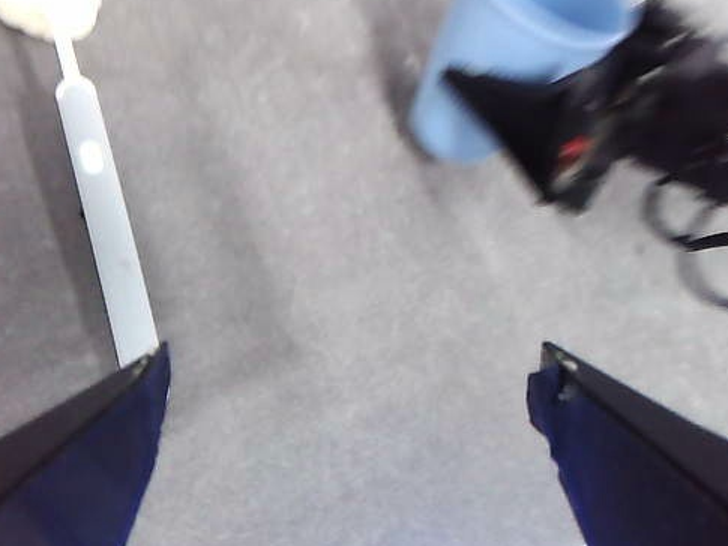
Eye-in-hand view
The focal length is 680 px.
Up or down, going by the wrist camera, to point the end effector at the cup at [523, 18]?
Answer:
Up from the camera's view.
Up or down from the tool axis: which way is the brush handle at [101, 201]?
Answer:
In the gripper's own frame, the vertical direction toward the brush handle at [101, 201] is down.
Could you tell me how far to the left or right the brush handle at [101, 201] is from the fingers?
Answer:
4.8 in left to line up with the brush handle at [101, 201].
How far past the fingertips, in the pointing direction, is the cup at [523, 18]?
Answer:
About 8.8 in, forward only.
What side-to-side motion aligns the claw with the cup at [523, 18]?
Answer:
My estimate is 3.0 in right.
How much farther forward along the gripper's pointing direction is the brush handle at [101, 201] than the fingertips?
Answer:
About 8.1 in, forward only.
